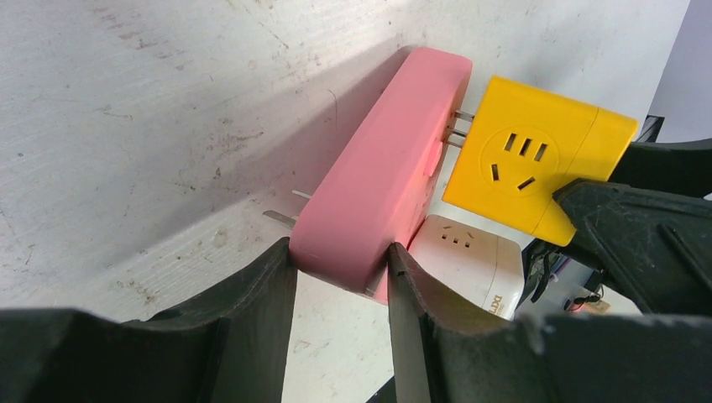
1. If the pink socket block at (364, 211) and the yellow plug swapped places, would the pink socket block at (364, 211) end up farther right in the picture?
yes
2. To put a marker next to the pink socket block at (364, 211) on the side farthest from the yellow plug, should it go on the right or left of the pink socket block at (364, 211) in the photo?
left
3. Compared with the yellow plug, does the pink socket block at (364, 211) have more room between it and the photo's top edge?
yes
